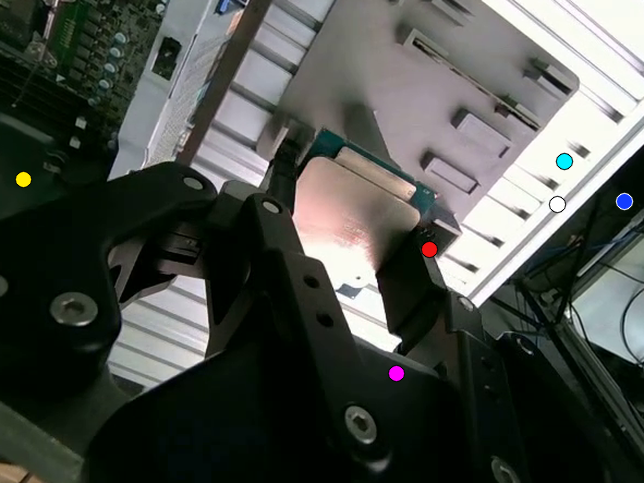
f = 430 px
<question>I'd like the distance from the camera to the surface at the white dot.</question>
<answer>44.6 cm</answer>
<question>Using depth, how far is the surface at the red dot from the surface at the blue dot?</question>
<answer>153.7 cm</answer>
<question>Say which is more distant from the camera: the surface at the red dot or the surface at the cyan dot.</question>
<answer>The surface at the cyan dot</answer>
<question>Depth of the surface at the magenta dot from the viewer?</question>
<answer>8.5 cm</answer>
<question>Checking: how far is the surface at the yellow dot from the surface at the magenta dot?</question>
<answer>34.2 cm</answer>
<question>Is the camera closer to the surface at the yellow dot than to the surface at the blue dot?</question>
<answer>Yes</answer>
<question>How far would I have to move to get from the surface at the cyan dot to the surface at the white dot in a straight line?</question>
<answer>4.6 cm</answer>
